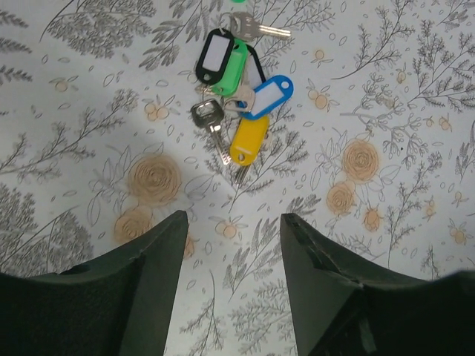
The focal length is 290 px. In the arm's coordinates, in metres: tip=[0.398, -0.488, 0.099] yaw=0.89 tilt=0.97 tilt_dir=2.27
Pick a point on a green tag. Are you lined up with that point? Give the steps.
Green tag: at (226, 87)
Going straight down, the gripper lands at: (205, 212)
Gap right in the image ≈ 0.014 m
Gap up in the image ≈ 0.099 m
Image right, in the arm's axes = (cos(yaw), sin(yaw)) = (cos(0.89), sin(0.89)) = (0.629, 0.777)
Image up, in the arm's axes = (-sin(yaw), cos(yaw)) = (-0.777, 0.629)
Move = gap right * image right + gap up * image up = 0.014 * (0.629, 0.777) + 0.099 * (-0.777, 0.629) = (-0.068, 0.073) m
New position = tip + move = (0.398, -0.488) + (-0.068, 0.073) = (0.330, -0.415) m
Distance to move = sqrt((-0.068)^2 + 0.073^2) = 0.100 m
Lined up (within 0.02 m)? 0.100 >= 0.02, so no
